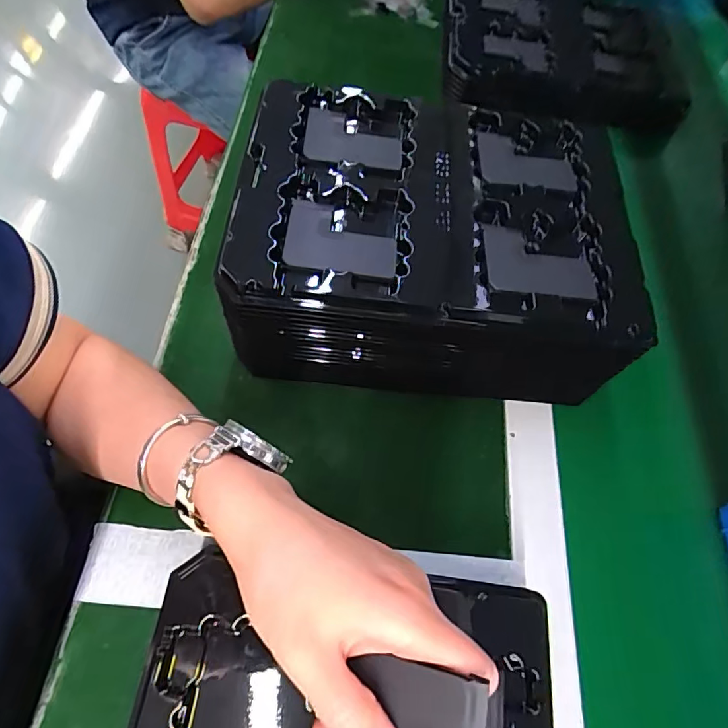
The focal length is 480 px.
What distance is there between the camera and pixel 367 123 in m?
0.399

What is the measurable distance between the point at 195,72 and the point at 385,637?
96.6 cm

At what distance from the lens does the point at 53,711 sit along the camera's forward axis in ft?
0.957

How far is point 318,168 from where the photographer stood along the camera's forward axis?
361 millimetres

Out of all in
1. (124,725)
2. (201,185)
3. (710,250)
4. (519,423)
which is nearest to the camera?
(124,725)

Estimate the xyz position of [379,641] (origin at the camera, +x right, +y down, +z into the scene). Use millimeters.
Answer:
(6, 113, 195)

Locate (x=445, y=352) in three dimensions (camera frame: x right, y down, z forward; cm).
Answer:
(5.9, -0.8, 34.8)

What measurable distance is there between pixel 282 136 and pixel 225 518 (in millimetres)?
273

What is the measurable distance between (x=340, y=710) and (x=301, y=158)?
0.341m

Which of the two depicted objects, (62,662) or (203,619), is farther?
(62,662)

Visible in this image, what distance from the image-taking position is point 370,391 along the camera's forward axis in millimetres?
405

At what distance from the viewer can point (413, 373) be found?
0.377 meters

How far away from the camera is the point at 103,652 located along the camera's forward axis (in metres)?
0.306

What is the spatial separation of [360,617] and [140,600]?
20.3cm

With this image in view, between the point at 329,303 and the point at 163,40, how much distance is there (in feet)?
2.693

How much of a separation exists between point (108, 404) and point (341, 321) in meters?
0.155

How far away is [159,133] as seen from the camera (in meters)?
1.066

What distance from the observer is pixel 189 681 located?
0.252 meters

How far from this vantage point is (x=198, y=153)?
1395 millimetres

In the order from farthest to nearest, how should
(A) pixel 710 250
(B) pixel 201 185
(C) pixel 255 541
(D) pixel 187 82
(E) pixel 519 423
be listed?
(B) pixel 201 185
(D) pixel 187 82
(A) pixel 710 250
(E) pixel 519 423
(C) pixel 255 541

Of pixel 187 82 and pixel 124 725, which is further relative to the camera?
pixel 187 82

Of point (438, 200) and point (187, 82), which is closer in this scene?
point (438, 200)

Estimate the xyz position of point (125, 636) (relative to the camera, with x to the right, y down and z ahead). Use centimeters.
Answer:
(-15.5, 17.7, 31.1)
